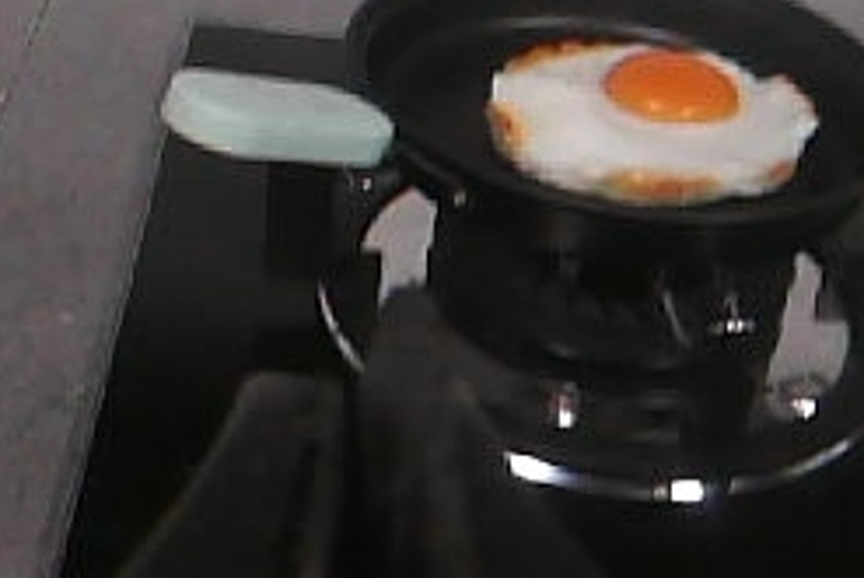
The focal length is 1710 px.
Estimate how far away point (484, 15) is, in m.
0.558
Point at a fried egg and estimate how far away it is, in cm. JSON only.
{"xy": [606, 117], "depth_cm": 50.0}
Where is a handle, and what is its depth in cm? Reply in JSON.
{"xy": [257, 117], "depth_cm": 40.3}
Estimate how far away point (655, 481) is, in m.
0.464
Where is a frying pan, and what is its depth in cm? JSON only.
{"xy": [445, 26], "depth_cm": 54.9}
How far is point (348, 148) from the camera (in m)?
0.424
